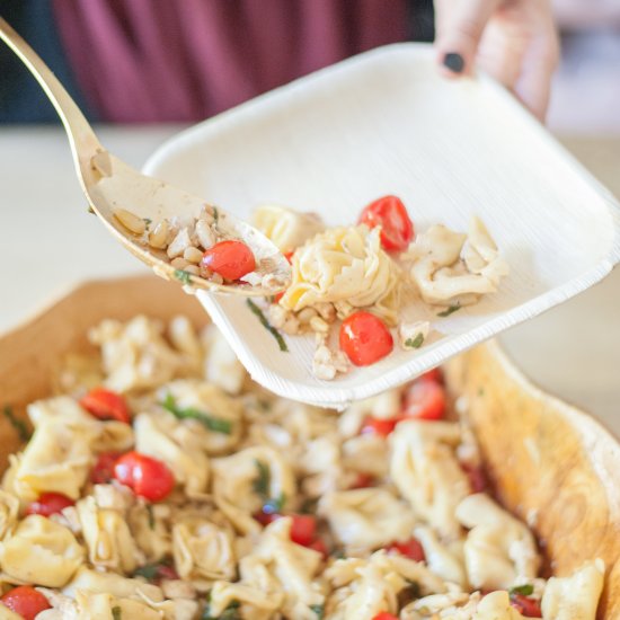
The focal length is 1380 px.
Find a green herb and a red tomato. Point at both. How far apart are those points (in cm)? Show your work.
Green herb: at (197, 416), depth ~ 56.3 cm
Red tomato: at (144, 476), depth ~ 52.8 cm
Difference in the image plane ~ 2.7 cm
Depth difference = 56.3 - 52.8 = 3.5 cm
Distance = sqrt(difference in the image plane**2 + depth difference**2) = sqrt(2.7**2 + 3.5**2) = 4.4 cm
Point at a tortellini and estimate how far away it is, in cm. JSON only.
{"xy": [345, 274], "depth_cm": 47.3}
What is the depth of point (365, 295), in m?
0.479
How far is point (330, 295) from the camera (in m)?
0.478
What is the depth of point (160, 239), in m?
0.470
